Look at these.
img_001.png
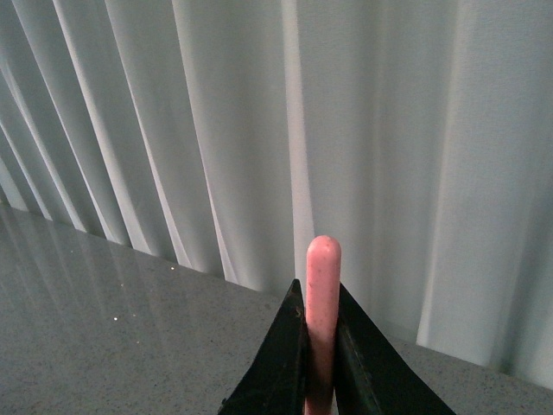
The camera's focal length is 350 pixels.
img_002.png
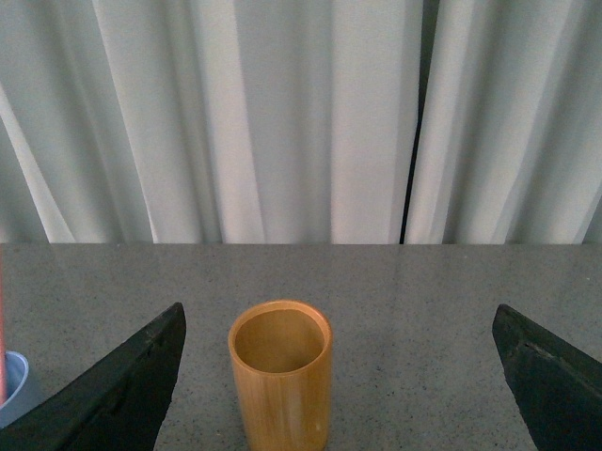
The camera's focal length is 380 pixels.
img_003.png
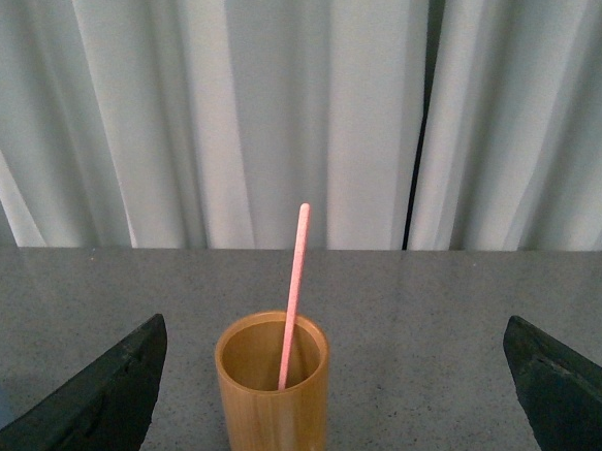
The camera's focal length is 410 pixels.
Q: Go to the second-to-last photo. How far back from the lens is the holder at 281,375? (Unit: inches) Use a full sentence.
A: From the look of it, the holder at 281,375 is 10.4 in from the camera.
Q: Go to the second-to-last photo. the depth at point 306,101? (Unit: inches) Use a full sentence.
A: The distance between the lens and point 306,101 is 22.0 in.
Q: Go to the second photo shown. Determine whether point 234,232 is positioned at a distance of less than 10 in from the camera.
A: no
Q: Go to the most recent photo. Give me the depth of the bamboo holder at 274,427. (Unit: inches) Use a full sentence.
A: The bamboo holder at 274,427 lies at roughly 10.9 in from the camera.
